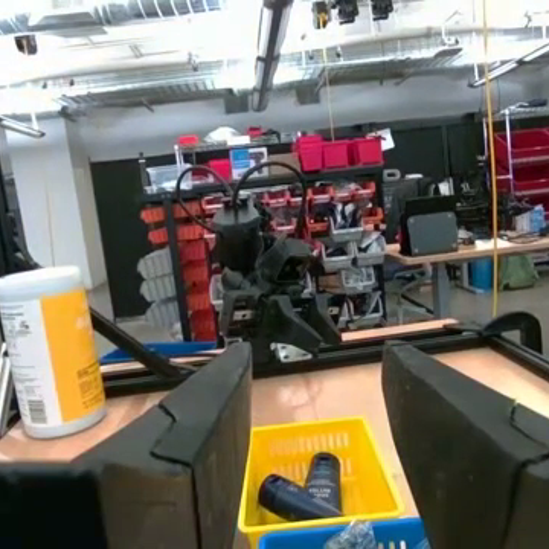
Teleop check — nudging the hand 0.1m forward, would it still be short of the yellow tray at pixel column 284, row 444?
Yes.
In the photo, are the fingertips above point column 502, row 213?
No.
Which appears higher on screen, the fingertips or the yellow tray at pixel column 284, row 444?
The fingertips.
